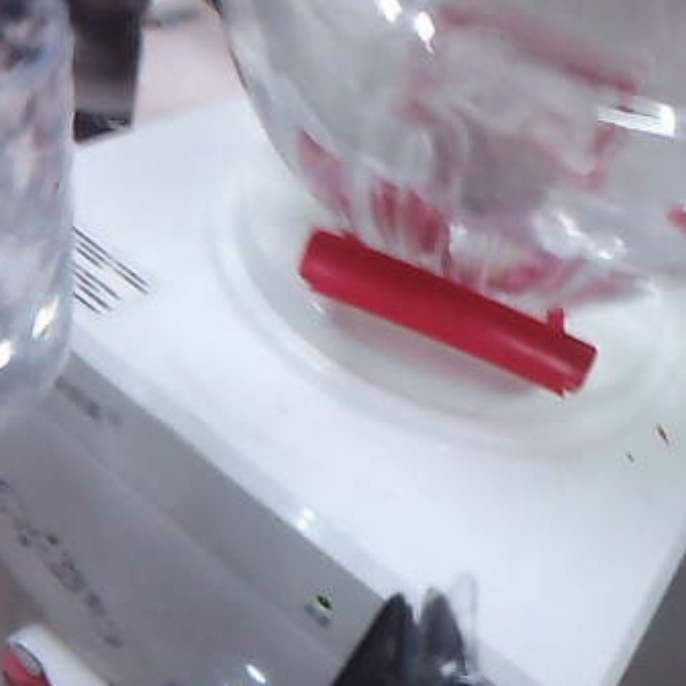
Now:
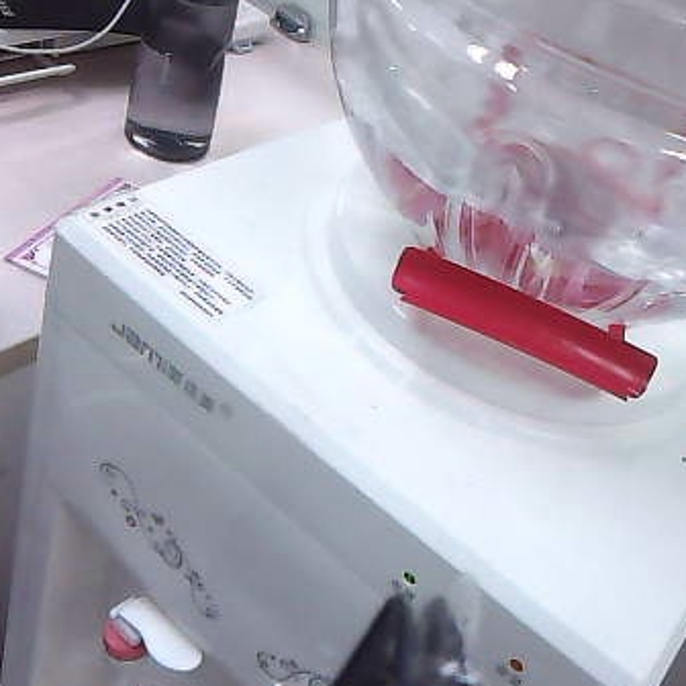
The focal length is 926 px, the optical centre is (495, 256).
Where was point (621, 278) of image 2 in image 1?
[555, 259]
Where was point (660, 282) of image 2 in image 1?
[598, 263]
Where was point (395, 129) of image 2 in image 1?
[298, 99]
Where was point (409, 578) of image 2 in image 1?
[324, 603]
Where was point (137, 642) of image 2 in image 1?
[38, 672]
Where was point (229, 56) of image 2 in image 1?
[148, 28]
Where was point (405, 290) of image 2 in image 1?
[316, 280]
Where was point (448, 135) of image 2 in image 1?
[358, 103]
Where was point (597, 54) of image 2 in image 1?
[518, 1]
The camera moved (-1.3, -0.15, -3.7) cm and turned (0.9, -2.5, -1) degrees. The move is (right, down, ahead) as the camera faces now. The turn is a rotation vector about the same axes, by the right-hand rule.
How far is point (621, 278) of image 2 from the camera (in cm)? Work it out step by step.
Match in image 1: (555, 259)
Lens distortion: small
Without the rotation = (555, 259) rotated by (-0.9, 2.5, 1) degrees = (596, 275)
Disparity in x = 596 − 621 = -25 px
Pixels from centre = 596 − 495 = 101 px
Depth = (focal length × move right − pixels from centre × move ahead) / disparity = (926 × (-1.3) − 101 × (-3.7)) / (-25) = (-1203.8 − (-373.7)) / (-25) = -830.1 / (-25) = 33.2 cm
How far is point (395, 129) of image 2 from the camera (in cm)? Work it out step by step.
Match in image 1: (298, 99)
Lens distortion: small
Without the rotation = (298, 99) rotated by (-0.9, 2.5, 1) degrees = (343, 112)
Disparity in x = 343 − 395 = -52 px
Pixels from centre = 343 − 495 = -152 px
Depth = (focal length × move right − pixels from centre × move ahead) / disparity = (926 × (-1.3) − (-152) × (-3.7)) / (-52) = (-1203.8 − 562.4) / (-52) = -1766.2 / (-52) = 34.0 cm
